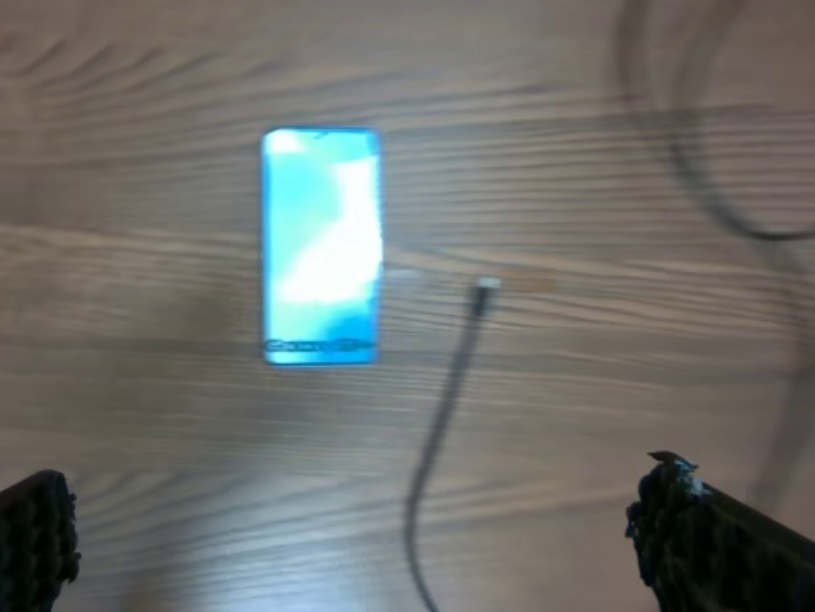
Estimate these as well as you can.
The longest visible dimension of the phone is sixteen centimetres.
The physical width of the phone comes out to eight centimetres.
